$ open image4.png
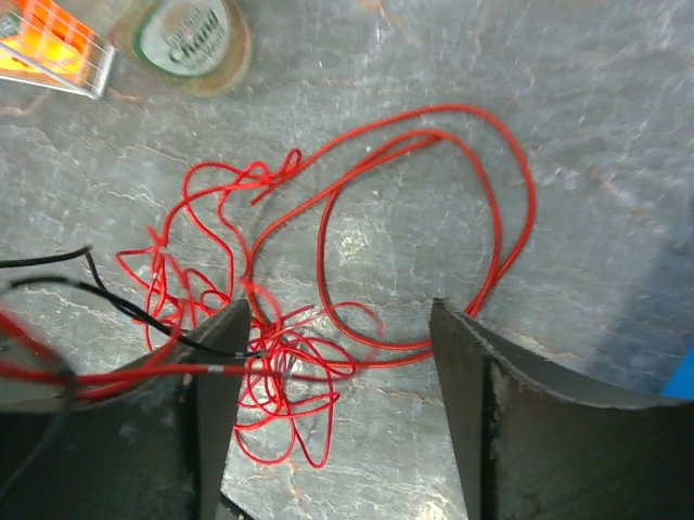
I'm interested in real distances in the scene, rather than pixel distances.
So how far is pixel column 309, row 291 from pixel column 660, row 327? Around 17.5 cm.
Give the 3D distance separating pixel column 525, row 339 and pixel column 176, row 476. Around 17.9 cm.
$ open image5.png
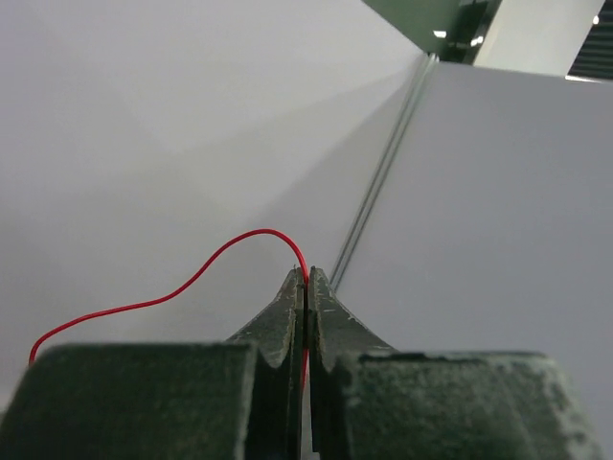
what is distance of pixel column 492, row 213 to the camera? Around 82.3 cm.
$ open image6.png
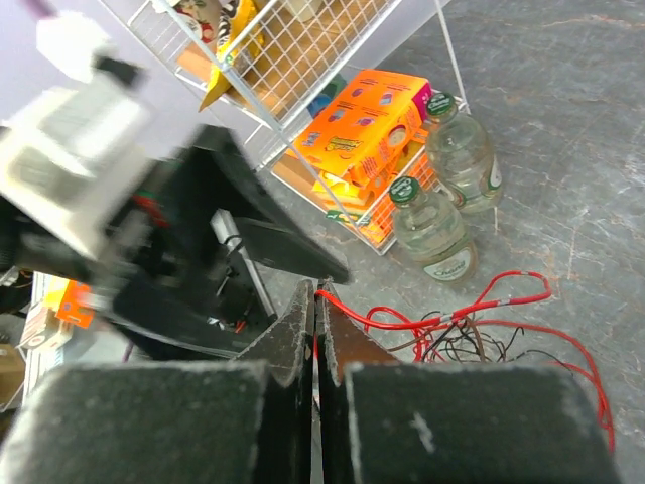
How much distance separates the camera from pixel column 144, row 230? Around 18.6 cm.
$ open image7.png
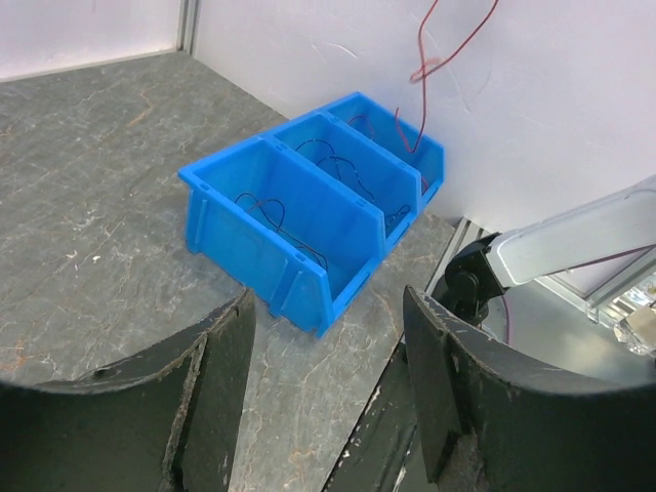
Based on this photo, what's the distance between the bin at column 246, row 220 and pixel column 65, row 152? Around 32.3 cm.
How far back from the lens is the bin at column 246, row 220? Around 43.2 cm.
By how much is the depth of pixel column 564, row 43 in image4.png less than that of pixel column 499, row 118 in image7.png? 48.2 cm.
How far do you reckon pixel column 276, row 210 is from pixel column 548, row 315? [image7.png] Around 50.7 cm.
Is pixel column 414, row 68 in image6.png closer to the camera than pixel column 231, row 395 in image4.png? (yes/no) No.
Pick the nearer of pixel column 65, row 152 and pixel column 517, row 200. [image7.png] Pixel column 65, row 152.
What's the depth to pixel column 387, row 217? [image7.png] Around 68.8 cm.
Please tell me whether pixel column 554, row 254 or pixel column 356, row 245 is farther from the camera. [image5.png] Pixel column 356, row 245.
